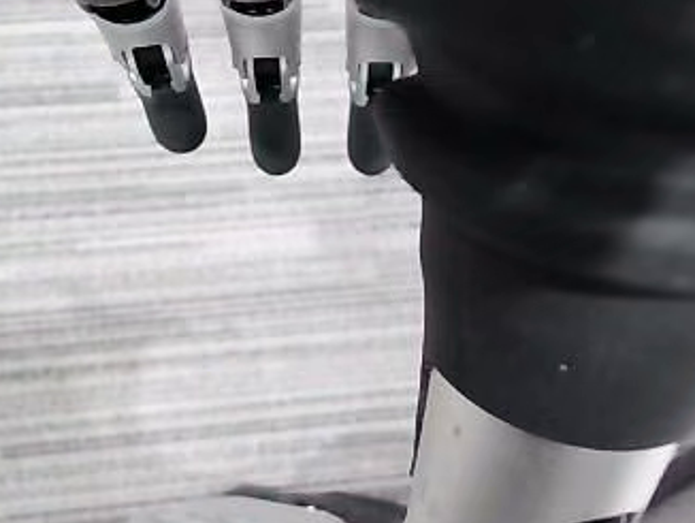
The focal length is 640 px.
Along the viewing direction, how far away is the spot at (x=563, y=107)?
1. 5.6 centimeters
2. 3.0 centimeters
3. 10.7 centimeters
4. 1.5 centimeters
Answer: 1
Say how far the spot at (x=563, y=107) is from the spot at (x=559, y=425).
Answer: 3.4 centimeters
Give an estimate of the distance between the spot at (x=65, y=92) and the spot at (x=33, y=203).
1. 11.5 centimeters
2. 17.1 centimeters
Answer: 1
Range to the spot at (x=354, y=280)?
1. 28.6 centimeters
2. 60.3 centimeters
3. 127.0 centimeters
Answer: 2
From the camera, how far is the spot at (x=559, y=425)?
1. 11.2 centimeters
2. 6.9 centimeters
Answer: 2
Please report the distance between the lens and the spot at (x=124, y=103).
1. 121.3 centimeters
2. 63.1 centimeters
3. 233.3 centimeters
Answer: 2
